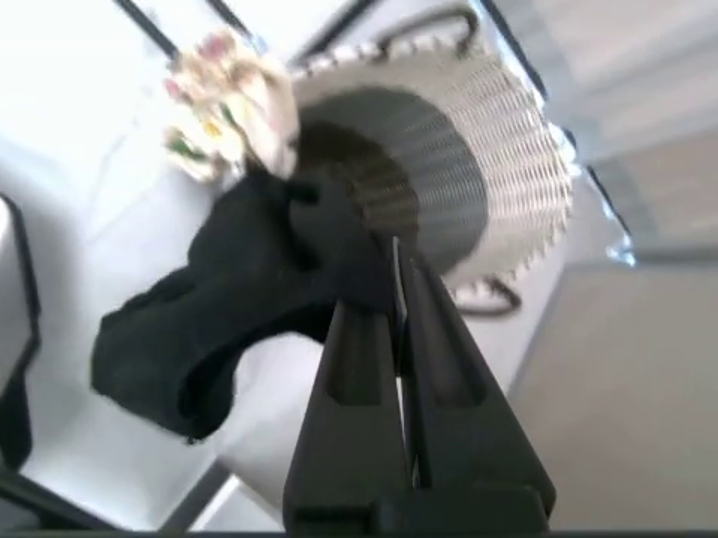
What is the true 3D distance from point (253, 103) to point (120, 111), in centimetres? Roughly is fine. 51
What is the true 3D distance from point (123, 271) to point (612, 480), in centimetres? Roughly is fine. 103
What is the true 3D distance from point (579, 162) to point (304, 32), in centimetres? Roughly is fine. 92
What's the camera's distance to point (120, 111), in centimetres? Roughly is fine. 81
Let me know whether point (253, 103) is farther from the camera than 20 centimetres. Yes.
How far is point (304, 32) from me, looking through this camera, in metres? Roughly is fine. 1.03
